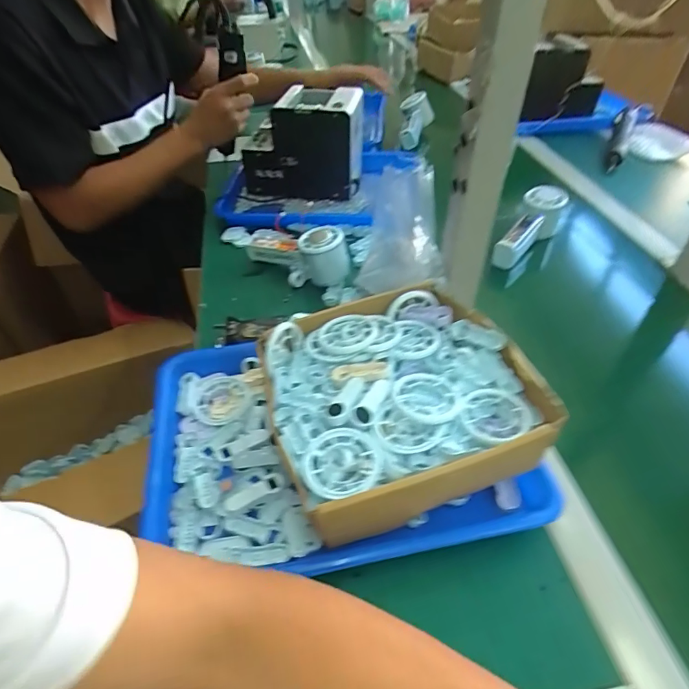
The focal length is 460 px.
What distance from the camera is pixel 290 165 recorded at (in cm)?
74.8

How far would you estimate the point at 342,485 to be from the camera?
1.115ft

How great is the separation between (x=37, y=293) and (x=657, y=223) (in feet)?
5.66

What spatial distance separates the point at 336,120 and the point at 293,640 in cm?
66.8

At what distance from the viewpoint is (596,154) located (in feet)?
3.00

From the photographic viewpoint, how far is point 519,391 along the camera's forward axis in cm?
40.0

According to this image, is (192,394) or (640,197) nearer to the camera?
(192,394)

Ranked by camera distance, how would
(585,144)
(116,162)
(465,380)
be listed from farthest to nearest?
(585,144) → (116,162) → (465,380)

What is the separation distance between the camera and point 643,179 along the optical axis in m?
0.92

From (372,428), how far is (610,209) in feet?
2.93

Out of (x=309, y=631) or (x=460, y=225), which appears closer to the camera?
(x=309, y=631)

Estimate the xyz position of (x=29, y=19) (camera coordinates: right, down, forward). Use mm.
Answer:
(-413, -427, 605)

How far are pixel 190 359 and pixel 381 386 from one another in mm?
220

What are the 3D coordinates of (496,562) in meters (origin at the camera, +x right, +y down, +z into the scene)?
(0.120, 0.171, 0.363)

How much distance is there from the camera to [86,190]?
2.341 feet

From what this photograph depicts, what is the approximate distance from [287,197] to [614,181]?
0.66 m

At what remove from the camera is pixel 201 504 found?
1.272 ft

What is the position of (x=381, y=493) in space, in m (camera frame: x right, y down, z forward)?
(0.026, 0.104, 0.321)

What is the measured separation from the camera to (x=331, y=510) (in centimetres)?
31.9

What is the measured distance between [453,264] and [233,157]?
0.56m

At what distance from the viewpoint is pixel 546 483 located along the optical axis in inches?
14.86

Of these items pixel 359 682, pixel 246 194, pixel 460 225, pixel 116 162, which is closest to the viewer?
pixel 359 682

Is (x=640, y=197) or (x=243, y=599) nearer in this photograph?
(x=243, y=599)
